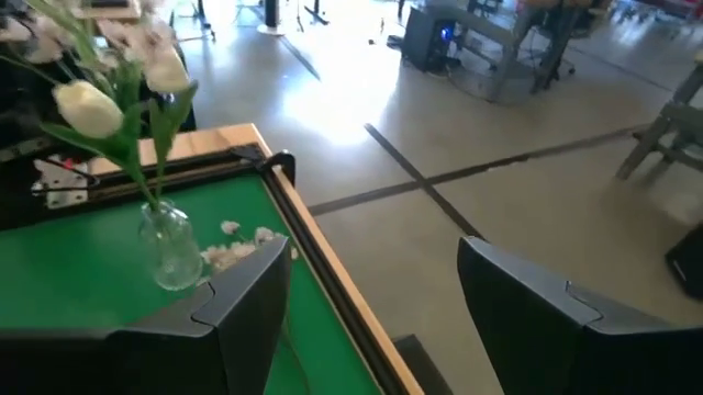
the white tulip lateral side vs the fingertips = left
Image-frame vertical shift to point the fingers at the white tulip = up
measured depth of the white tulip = 0.252 metres
